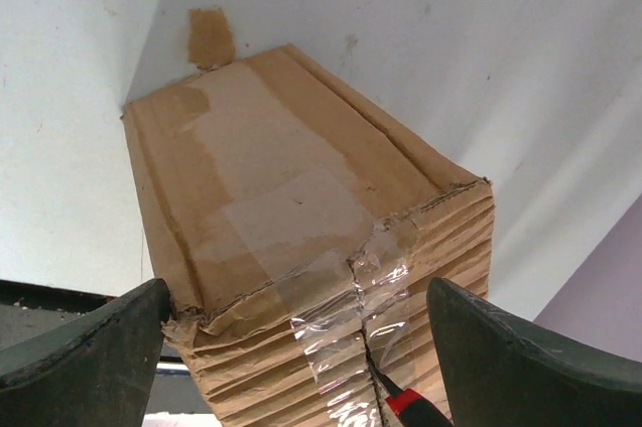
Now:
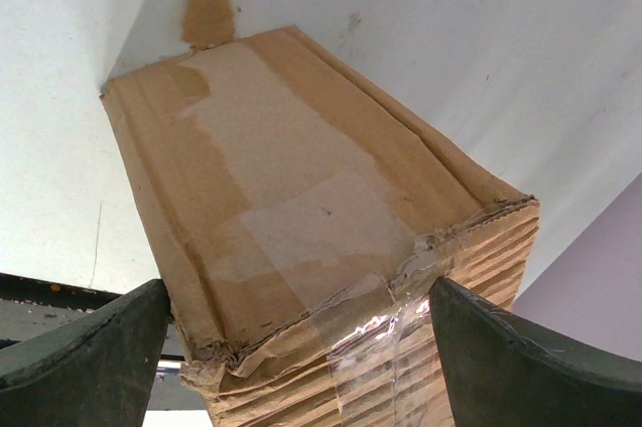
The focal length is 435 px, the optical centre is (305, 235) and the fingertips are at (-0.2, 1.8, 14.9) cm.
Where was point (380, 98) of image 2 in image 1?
[357, 103]
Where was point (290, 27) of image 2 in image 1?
[287, 45]
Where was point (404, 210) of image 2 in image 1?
[367, 198]
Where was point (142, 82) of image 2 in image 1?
[154, 102]
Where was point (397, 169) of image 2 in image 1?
[364, 164]
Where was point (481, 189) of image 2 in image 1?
[439, 176]
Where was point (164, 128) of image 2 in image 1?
[168, 140]
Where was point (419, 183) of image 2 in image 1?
[383, 175]
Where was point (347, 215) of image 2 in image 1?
[315, 204]
